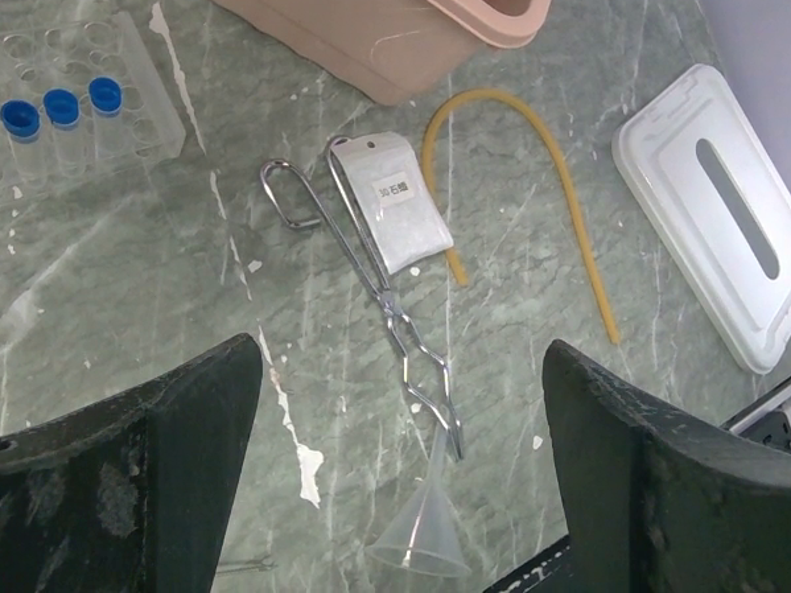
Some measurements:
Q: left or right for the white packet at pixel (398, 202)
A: Left
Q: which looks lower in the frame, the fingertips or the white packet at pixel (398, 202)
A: The fingertips
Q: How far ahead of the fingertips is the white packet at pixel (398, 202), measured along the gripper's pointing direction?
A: 21.3 cm
